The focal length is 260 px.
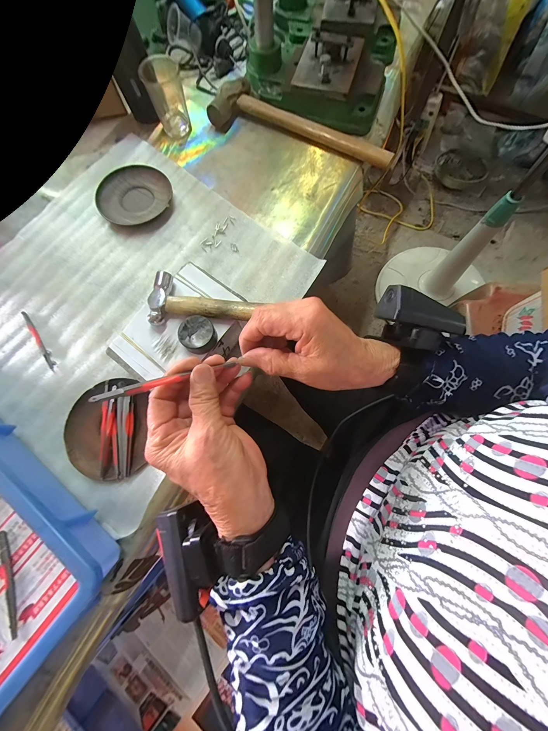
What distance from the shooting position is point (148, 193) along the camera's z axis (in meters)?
0.42

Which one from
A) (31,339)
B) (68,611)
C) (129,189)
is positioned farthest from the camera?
(129,189)

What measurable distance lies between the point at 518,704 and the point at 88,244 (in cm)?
58.0

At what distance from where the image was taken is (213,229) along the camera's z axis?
1.342 ft

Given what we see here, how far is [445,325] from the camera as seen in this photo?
219 mm

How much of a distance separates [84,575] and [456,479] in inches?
11.80

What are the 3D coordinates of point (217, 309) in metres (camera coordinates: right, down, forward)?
(-0.062, -0.061, 0.289)

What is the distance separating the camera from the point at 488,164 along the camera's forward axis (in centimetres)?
113.4

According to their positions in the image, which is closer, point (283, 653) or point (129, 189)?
point (283, 653)

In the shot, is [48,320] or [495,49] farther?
[495,49]

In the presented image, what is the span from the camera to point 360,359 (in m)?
0.20

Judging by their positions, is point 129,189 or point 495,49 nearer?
point 129,189

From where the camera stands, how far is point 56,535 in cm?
22.7

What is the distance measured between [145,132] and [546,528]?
0.71 metres

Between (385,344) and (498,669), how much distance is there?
0.19 meters

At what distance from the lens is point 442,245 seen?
3.565 ft

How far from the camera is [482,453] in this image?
0.18 metres

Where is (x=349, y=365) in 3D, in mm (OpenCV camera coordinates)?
(58, 0, 203)

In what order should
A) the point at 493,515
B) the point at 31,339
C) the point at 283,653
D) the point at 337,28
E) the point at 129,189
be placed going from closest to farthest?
the point at 493,515 → the point at 283,653 → the point at 31,339 → the point at 129,189 → the point at 337,28

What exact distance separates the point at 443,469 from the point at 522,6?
1.91m

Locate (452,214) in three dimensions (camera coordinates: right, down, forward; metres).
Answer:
(0.762, -0.641, 1.126)

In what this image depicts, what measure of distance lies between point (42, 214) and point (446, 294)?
3.460 ft

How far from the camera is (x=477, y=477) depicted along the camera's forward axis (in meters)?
0.18
